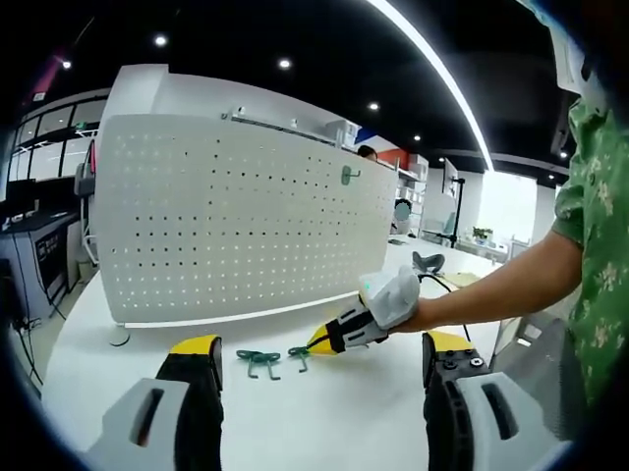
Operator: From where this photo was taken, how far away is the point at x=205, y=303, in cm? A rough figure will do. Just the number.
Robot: 33
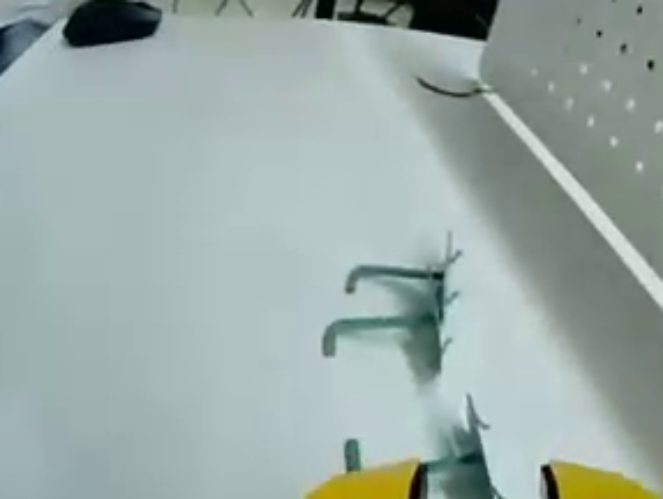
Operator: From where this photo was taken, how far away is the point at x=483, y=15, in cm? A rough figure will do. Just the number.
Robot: 216
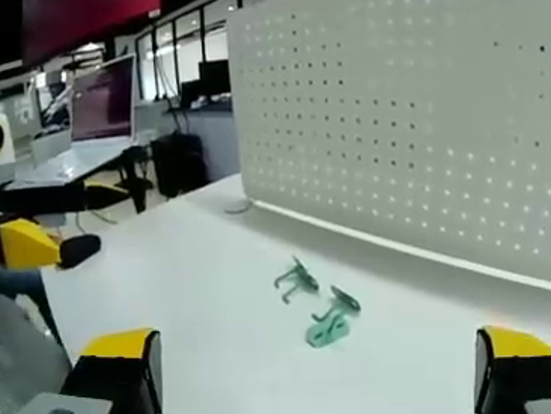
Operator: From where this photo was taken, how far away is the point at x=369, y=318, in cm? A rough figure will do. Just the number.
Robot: 32
